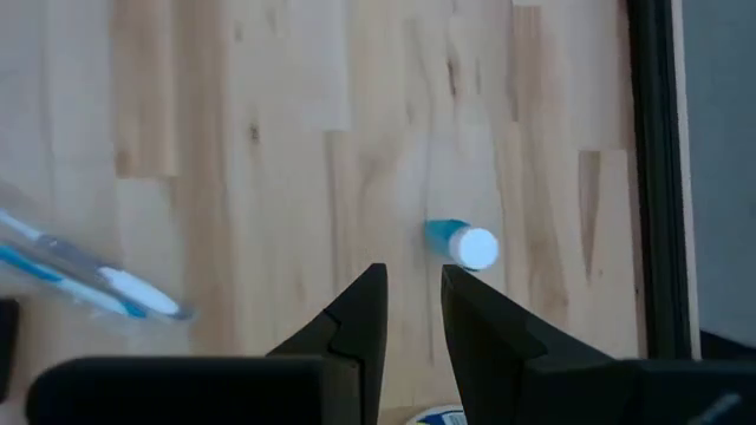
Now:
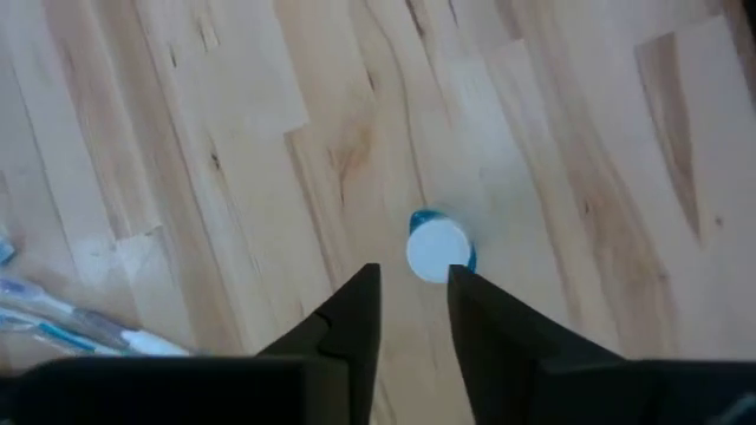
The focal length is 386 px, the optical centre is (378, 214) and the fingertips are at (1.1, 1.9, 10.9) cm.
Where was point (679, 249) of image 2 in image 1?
[578, 286]
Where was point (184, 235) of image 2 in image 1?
[200, 191]
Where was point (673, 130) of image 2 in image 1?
[589, 209]
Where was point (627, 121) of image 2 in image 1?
[566, 196]
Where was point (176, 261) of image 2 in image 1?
[183, 212]
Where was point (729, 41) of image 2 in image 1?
[626, 172]
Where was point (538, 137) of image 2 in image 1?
[512, 189]
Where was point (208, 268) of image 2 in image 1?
[217, 226]
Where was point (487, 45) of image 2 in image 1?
[495, 119]
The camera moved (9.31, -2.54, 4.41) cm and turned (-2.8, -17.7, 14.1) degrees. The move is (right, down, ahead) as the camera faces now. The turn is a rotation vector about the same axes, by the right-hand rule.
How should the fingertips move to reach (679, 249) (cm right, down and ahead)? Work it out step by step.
Same point in image 1: (578, 286)
Lens distortion: small
With the camera's turn undone = (578, 286) rotated by (2.8, 17.7, -14.1) degrees = (776, 202)
Parallax in x = 776 - 679 = 97 px
Pixels from centre = 776 - 378 = 398 px
Depth = (focal length * move right - pixels from centre * move ahead) / parallax = (386 * 9.31 - 398 * 4.41) / 97 = (3593.66 - 1755.18) / 97 = 1838.48 / 97 = 19.0 cm
Right of the camera ≈ 15.1 cm
Down from the camera ≈ 1.8 cm
From the fingertips = (right, down, depth) - fingertips = (15.1, 1.8, 19.0) - (1.1, 1.9, 10.9) = (14.0, -0.1, 8.1) cm
Between the fingers? no
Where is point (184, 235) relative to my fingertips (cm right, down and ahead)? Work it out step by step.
Same point in image 1: (200, 191)
Lens distortion: small
With the camera's turn undone = (200, 191) rotated by (2.8, 17.7, -14.1) degrees = (327, 201)
Parallax in x = 327 - 184 = 143 px
Pixels from centre = 327 - 378 = -51 px
Depth = (focal length * move right - pixels from centre * move ahead) / parallax = (386 * 9.31 - (-51) * 4.41) / 143 = (3593.66 - (-224.91)) / 143 = 3818.57 / 143 = 26.7 cm
Right of the camera = (x - centre x) * depth / focal length = (184 - 378) * 26.7 / 386 = -13.4 cm
Down from the camera = (y - centre y) * depth / focal length = (235 - 214) * 26.7 / 386 = 1.5 cm
From the fingertips = (right, down, depth) - fingertips = (-13.4, 1.5, 26.7) - (1.1, 1.9, 10.9) = (-14.5, -0.4, 15.8) cm
Between the fingers? no
